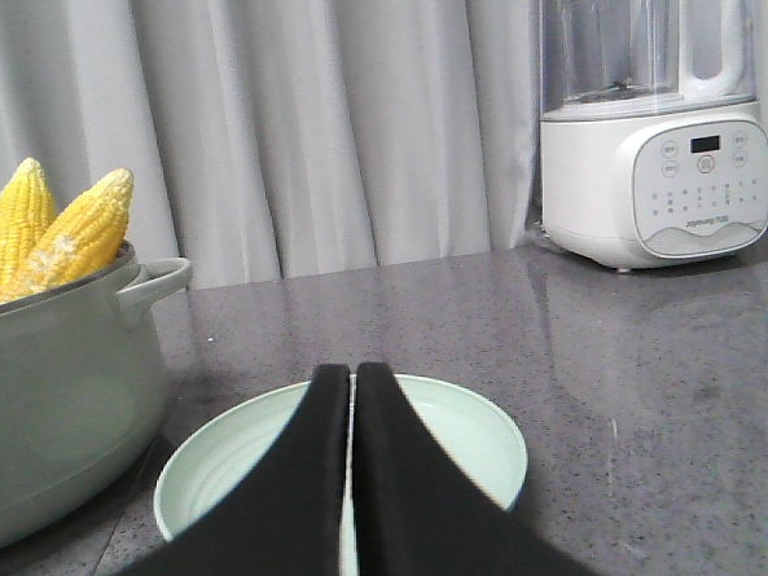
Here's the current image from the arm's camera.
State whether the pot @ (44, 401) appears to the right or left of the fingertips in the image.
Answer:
left
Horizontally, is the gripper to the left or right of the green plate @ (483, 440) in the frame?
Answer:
left
